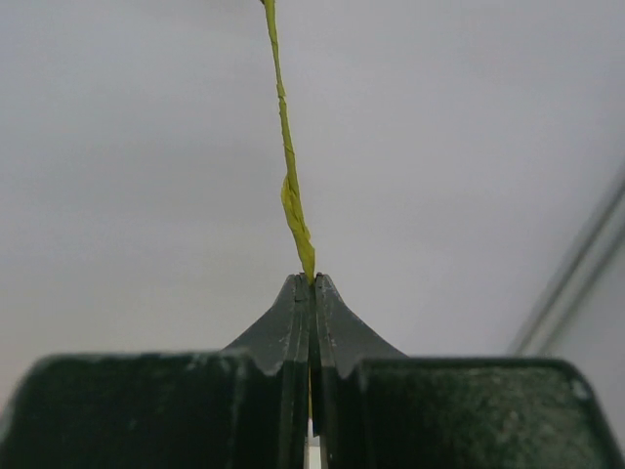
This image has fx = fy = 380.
Question: Distance of the surface at column 541, row 69 from the lens?
[a] 317 mm [b] 579 mm
Answer: a

Question: Please give distance of the surface at column 500, row 86 from the surface at column 437, row 35.
[a] 73 mm [b] 106 mm
Answer: a

Question: i need the depth for the surface at column 215, row 193
[a] 352 mm [b] 171 mm
Answer: a

Question: Estimate the distance from the camera to the surface at column 558, row 81.
[a] 481 mm [b] 145 mm [c] 323 mm [d] 217 mm
Answer: c

